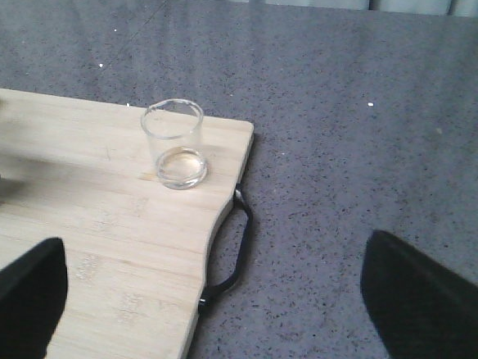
The arm brings its fingertips to the black handle at pixel (211,293) by translating the gripper 4 mm left, 111 mm down and 122 mm forward.
